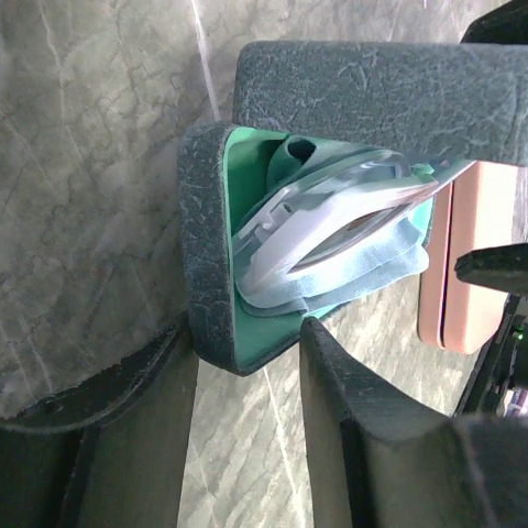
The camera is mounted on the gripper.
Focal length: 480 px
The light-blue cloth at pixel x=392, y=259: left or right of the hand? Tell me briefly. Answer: Measured against the claw, the light-blue cloth at pixel x=392, y=259 lies right.
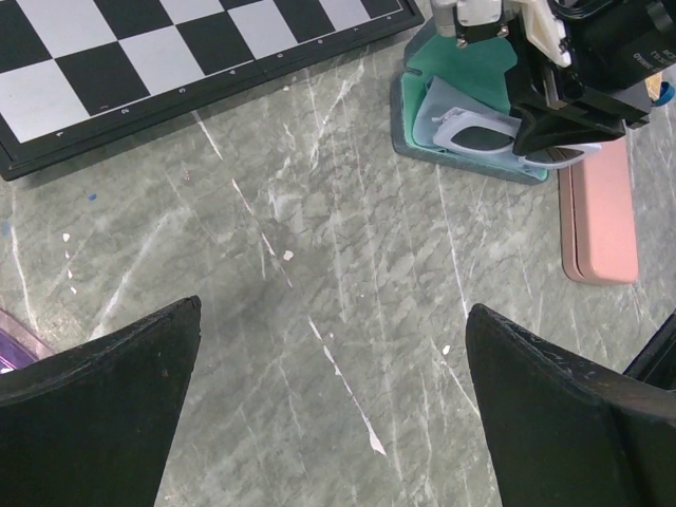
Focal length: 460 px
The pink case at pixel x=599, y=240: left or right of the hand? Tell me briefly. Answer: Measured against the claw, the pink case at pixel x=599, y=240 lies right.
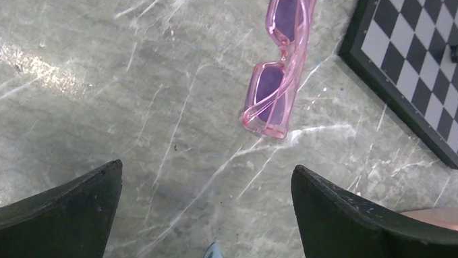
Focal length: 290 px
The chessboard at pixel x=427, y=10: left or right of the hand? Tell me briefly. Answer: Measured against the claw, the chessboard at pixel x=427, y=10 lies right.
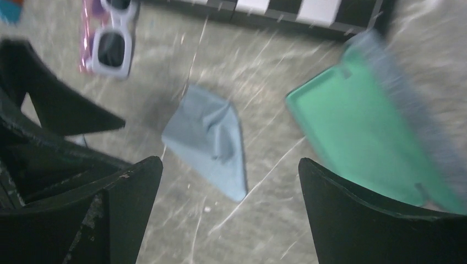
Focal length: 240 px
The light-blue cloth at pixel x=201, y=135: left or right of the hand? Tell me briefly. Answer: Measured against the claw, the light-blue cloth at pixel x=201, y=135 lies left.
